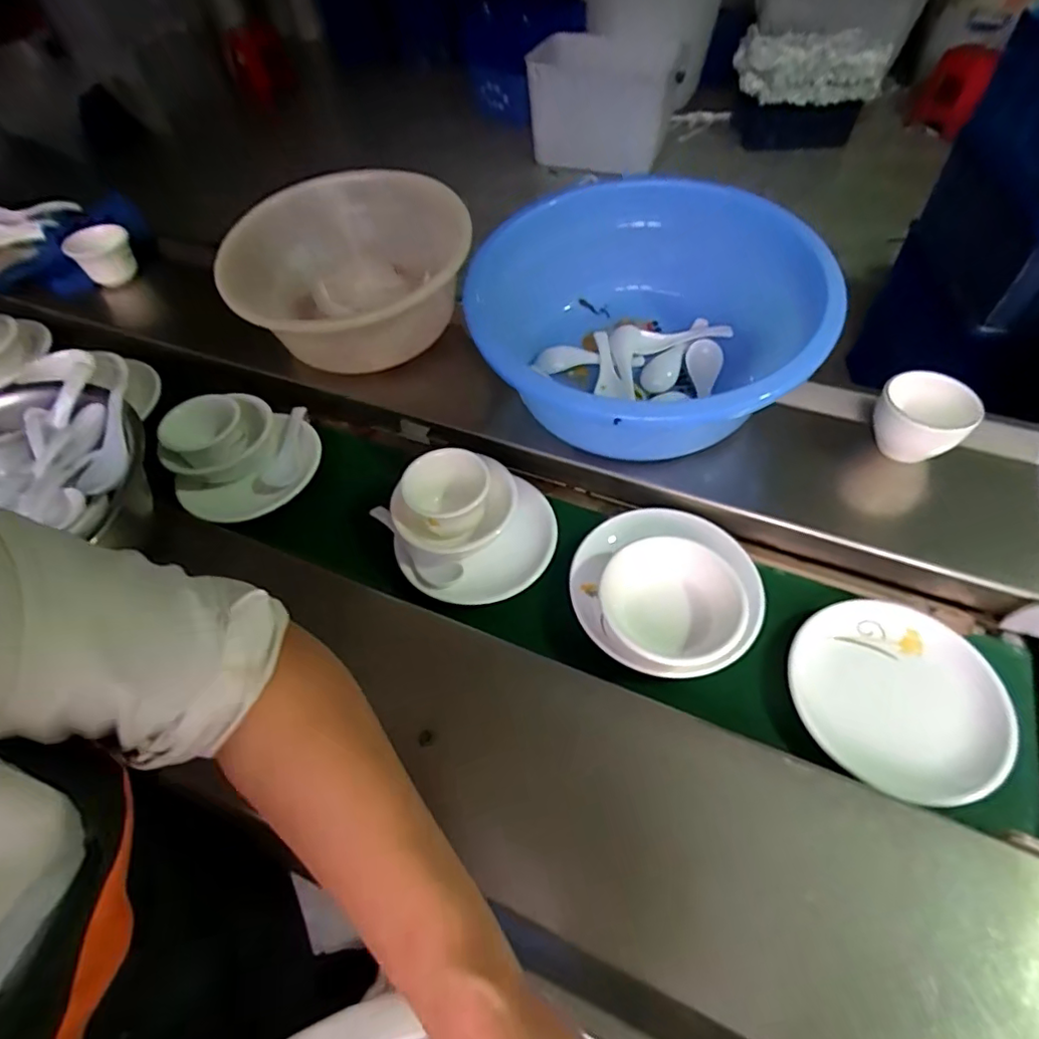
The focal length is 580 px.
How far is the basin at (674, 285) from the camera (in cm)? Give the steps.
Endpoints: (464, 318), (846, 318)
True size ≈ 37.5 cm
Apparent size = 846 − 464 = 382 px
Distance = focal length × true size ÷ apparent size = 580 × 37.5 ÷ 382 = 56.9 cm
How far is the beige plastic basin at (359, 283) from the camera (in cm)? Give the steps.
Endpoints: (213, 261), (466, 261)
True size ≈ 28.9 cm
Apparent size = 466 − 213 = 253 px
Distance = focal length × true size ÷ apparent size = 580 × 28.9 ÷ 253 = 66.3 cm
